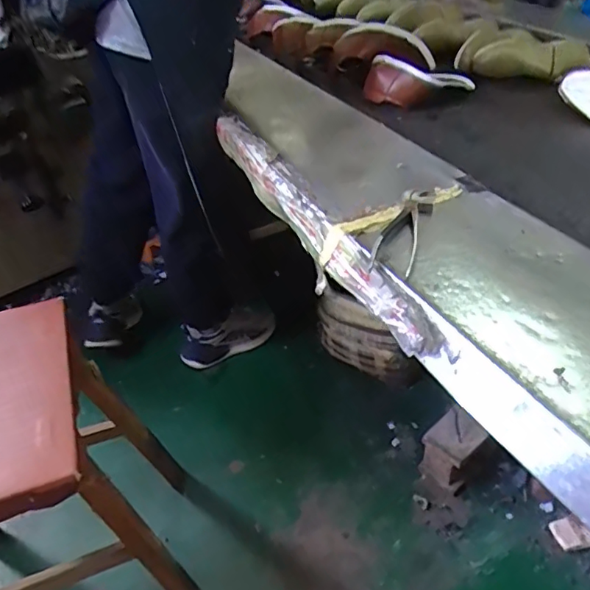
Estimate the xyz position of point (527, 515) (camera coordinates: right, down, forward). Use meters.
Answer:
(0.478, 0.453, 1.119)

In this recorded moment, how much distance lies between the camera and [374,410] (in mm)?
1339

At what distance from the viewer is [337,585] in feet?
3.30

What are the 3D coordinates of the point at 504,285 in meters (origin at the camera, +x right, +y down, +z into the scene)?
(0.228, -0.011, 0.594)

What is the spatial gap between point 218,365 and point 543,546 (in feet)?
2.81

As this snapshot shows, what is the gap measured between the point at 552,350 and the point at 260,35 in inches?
48.88

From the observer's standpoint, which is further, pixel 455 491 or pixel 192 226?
pixel 192 226

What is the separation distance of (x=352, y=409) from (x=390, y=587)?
1.365 feet

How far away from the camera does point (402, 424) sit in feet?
4.27

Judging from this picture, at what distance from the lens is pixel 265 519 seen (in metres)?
1.13

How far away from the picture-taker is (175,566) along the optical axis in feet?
3.05

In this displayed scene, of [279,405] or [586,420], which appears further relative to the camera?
[279,405]

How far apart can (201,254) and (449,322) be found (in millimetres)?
1063

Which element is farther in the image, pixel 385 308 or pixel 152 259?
pixel 152 259

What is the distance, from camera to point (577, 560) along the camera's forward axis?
1.04 metres

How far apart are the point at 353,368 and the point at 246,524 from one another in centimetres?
48.0

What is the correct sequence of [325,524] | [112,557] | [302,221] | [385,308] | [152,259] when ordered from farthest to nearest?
[152,259], [325,524], [112,557], [302,221], [385,308]

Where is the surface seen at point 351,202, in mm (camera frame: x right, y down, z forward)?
(82, -134, 790)

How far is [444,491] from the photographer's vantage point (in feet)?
3.79

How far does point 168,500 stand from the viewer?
1153mm

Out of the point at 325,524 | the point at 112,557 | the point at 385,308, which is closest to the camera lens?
the point at 385,308

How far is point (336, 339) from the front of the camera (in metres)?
1.39

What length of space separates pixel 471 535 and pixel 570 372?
0.74 meters
